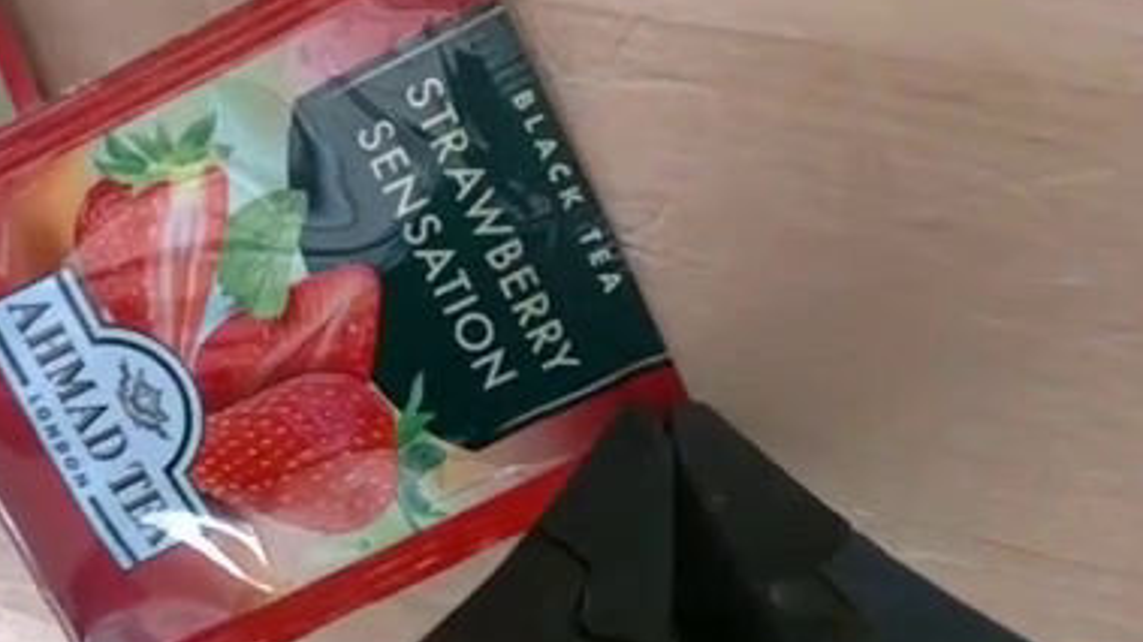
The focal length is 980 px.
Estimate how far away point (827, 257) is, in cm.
9.5
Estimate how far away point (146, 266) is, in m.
0.100
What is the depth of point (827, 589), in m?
0.065
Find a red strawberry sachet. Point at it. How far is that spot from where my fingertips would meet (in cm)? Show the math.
Where the fingertips would meet: at (684, 445), depth ≈ 10.9 cm
Red strawberry sachet: at (251, 287), depth ≈ 10.0 cm
Ahead = object depth - fingertip depth = 10.0 - 10.9 = -0.9 cm
Right of the fingertips ≈ -4.5 cm
Down from the fingertips ≈ -1.8 cm
Total distance = sqrt(ahead^2 + right^2 + down^2) = sqrt((-0.9)^2 + (-4.5)^2 + (-1.8)^2) = 4.9 cm
